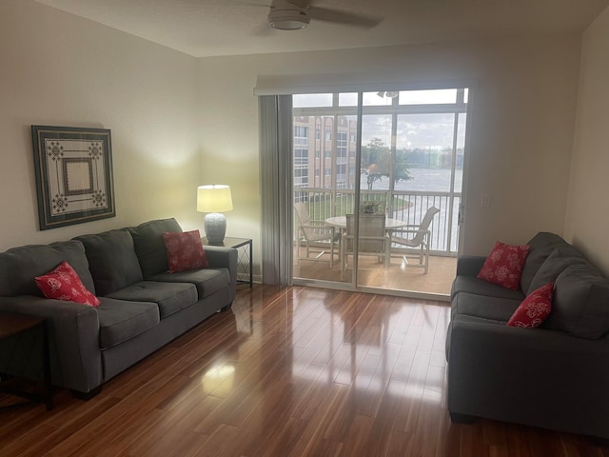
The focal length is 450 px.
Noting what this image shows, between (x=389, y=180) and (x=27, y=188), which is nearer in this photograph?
(x=27, y=188)

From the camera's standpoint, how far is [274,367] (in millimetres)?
3352

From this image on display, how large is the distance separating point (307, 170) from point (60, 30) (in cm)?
272

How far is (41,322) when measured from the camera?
2715 millimetres

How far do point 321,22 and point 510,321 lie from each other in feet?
8.90

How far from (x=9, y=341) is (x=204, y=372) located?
129cm

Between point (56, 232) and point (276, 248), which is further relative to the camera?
point (276, 248)

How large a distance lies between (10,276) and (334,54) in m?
3.58

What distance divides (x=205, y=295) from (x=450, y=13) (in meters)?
3.06

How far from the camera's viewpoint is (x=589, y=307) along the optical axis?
7.91 feet

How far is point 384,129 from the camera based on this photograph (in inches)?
190

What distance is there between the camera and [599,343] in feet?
7.86

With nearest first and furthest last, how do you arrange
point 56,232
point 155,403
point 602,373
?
point 602,373
point 155,403
point 56,232

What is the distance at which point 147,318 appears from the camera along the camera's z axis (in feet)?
10.7

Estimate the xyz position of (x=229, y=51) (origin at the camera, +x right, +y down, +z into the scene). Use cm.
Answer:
(-82, -194, 496)

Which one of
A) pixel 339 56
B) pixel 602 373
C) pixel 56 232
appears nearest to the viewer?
pixel 602 373

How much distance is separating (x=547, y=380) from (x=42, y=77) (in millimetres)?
3955

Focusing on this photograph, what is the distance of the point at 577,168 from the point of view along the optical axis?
402 cm

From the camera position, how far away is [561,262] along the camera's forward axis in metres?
3.12

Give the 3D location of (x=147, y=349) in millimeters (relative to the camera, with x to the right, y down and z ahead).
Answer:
(-1171, 908, 3377)

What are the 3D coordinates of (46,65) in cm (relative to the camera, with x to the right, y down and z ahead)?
(-196, -124, 342)

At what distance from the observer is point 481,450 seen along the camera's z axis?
7.92 feet

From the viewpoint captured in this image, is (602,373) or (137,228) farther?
(137,228)
